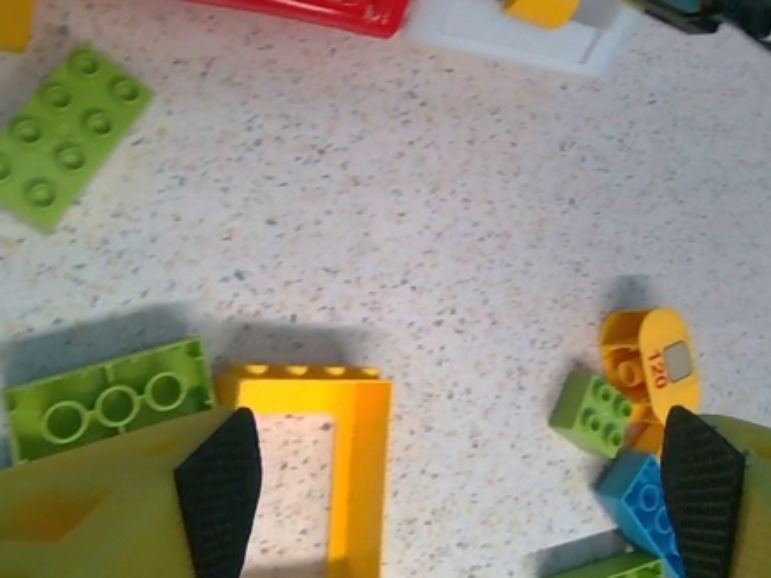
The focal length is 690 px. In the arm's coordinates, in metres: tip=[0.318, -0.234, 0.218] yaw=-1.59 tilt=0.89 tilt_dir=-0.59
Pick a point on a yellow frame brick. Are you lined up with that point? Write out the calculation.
Yellow frame brick: at (302, 480)
Where the gripper would land if lowered vertically: (178, 393)
Offset right in the image ≈ 0.057 m
Offset up in the image ≈ -0.036 m
Image right, in the arm's axes = (cos(yaw), sin(yaw)) = (cos(-1.59), sin(-1.59)) = (-0.019, -1.000)
Image up, in the arm's axes = (-sin(yaw), cos(yaw)) = (1.000, -0.019)
Move = offset right * image right + offset up * image up = 0.057 * (-0.019, -1.000) + (-0.036) * (1.000, -0.019) = (-0.037, -0.056) m
Target = tip + move = (0.318, -0.234) + (-0.037, -0.056) = (0.281, -0.290) m
Distance to move = sqrt((-0.037)^2 + (-0.056)^2) = 0.067 m
Lined up (within 0.02 m)? 0.067 >= 0.02, so no
